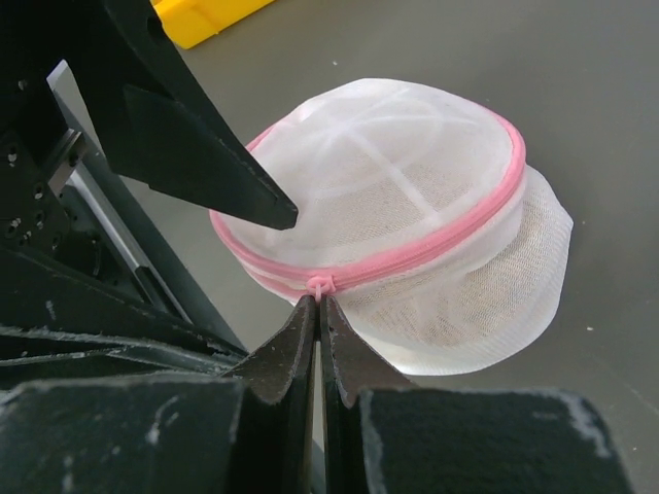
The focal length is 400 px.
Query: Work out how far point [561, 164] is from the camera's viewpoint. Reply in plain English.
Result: 0.263 m.
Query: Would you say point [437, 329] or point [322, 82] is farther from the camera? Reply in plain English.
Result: Point [322, 82].
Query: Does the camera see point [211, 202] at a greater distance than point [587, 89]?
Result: No
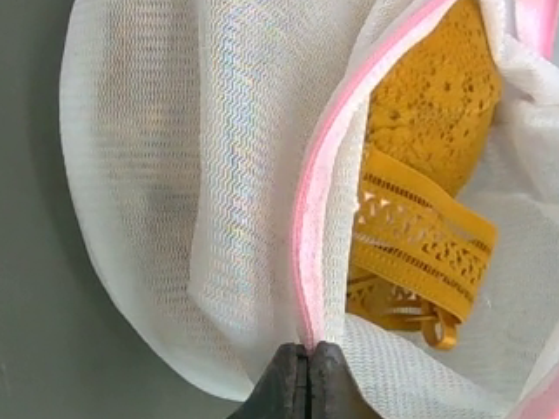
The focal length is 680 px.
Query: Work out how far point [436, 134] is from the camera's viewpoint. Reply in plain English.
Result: 0.200 m.
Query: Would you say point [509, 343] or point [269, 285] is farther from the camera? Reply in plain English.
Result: Point [509, 343].
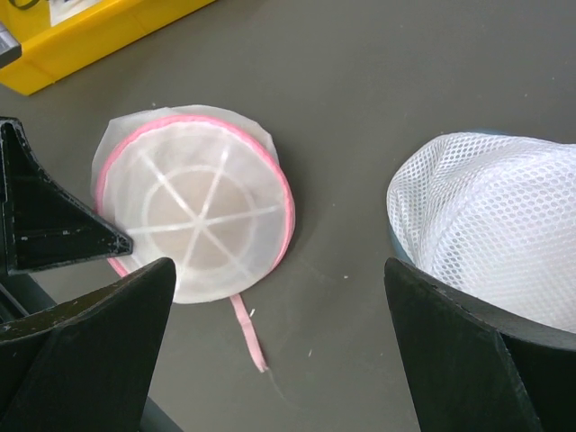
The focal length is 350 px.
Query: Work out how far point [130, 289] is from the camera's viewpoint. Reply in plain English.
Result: 0.106 m.
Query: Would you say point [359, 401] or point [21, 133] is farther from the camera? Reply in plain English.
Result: Point [359, 401].
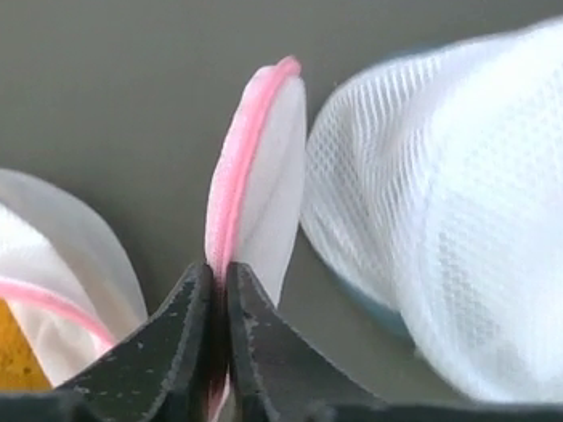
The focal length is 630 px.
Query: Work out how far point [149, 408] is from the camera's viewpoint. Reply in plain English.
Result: 0.068 m.
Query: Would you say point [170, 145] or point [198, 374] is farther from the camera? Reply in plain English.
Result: Point [170, 145].
